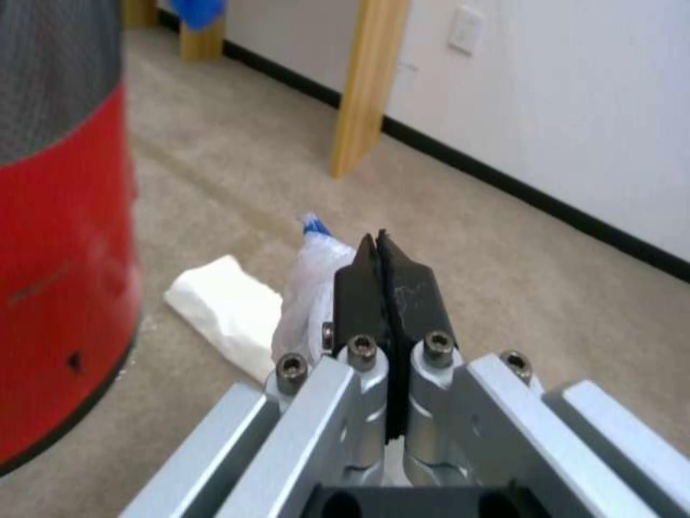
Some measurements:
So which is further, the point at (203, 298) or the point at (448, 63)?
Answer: The point at (448, 63).
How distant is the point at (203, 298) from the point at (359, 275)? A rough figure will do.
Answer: Approx. 17 inches.
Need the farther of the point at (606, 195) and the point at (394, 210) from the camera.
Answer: The point at (606, 195).
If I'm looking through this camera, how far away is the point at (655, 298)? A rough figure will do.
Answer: Approx. 39 inches.
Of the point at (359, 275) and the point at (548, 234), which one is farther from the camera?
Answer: The point at (548, 234).
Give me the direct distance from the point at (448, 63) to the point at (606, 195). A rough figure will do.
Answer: Approx. 24 inches.
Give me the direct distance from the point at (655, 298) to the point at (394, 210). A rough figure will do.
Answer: Approx. 31 inches.
